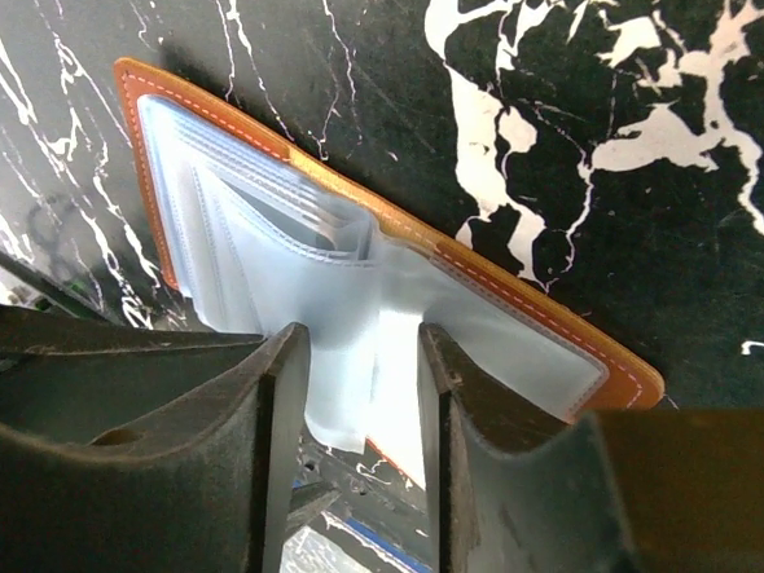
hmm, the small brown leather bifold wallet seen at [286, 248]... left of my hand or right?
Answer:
left
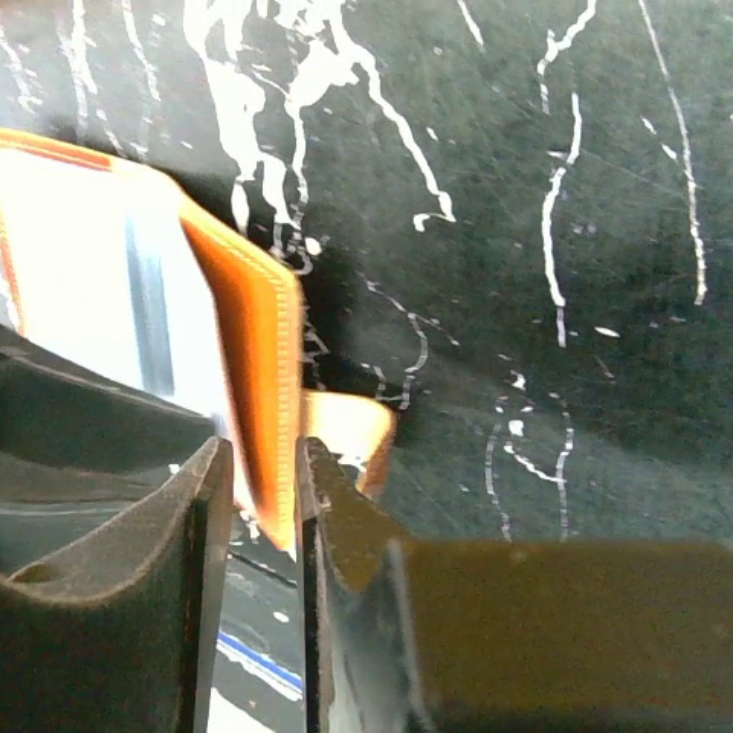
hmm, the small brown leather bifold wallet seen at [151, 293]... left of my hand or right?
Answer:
left
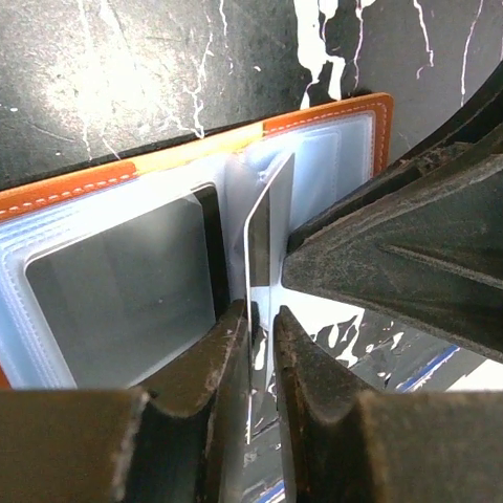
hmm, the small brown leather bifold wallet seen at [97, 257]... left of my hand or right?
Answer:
left
